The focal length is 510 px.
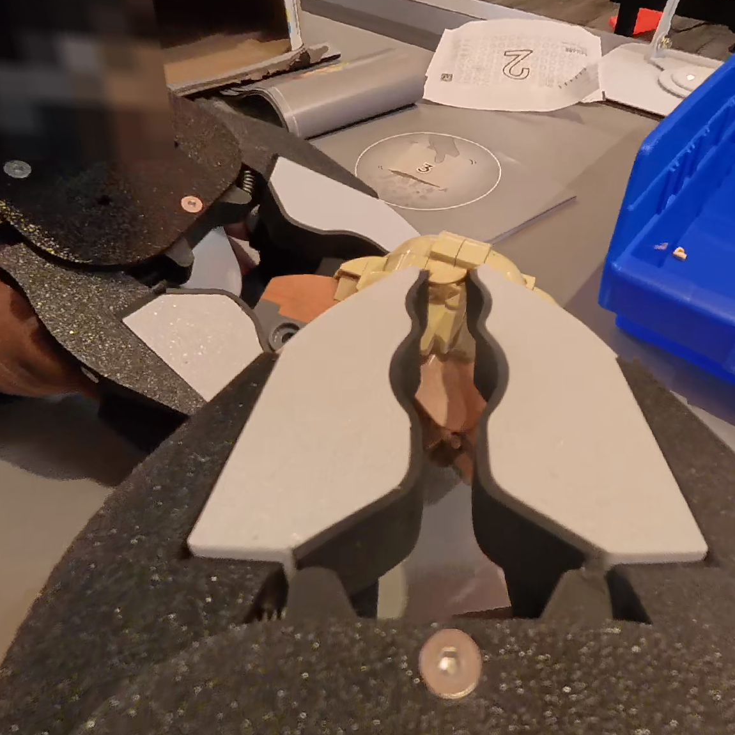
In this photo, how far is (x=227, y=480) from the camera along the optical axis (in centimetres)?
7.8

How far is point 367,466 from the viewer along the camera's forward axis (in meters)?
0.077

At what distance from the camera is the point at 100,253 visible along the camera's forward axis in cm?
15.2

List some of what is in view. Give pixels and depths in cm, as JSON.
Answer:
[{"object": "model", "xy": [453, 250], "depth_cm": 14.3}, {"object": "open cardboard box", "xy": [227, 20], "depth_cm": 57.9}, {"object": "grey booklet", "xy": [427, 170], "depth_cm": 36.6}, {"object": "printed white bag", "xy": [513, 67], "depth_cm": 45.7}]

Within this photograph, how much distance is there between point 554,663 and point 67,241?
5.99 inches

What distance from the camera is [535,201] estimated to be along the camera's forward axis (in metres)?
0.332

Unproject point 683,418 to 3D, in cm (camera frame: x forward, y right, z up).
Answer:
(7.7, 5.1, -0.8)

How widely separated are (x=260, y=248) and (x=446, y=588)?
0.147 m

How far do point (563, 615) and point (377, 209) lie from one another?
0.166 metres

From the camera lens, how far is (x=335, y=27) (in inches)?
23.08

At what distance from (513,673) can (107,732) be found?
36 millimetres

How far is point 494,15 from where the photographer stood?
59.2cm

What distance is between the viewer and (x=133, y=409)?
164 millimetres

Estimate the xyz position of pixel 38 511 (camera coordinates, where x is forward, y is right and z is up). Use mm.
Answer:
(233, -124, -53)

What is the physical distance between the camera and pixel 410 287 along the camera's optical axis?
4.46 inches
